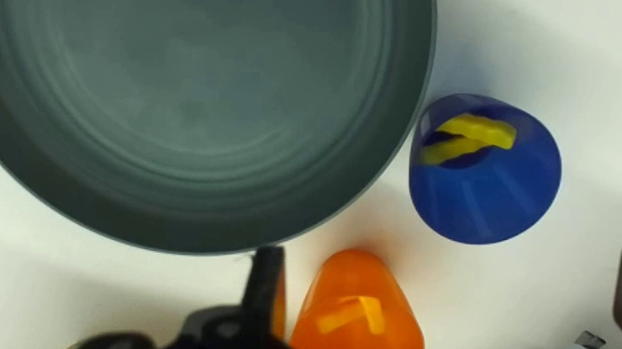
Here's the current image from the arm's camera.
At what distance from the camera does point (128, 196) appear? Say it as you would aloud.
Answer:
three hundred fifty-nine millimetres
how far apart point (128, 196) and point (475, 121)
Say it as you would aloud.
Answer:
two hundred five millimetres
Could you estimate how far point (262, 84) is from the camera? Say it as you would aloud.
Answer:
three hundred fifty-nine millimetres
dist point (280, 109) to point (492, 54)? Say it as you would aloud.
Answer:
one hundred twenty-nine millimetres
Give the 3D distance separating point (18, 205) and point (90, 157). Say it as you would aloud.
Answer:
eighty-eight millimetres
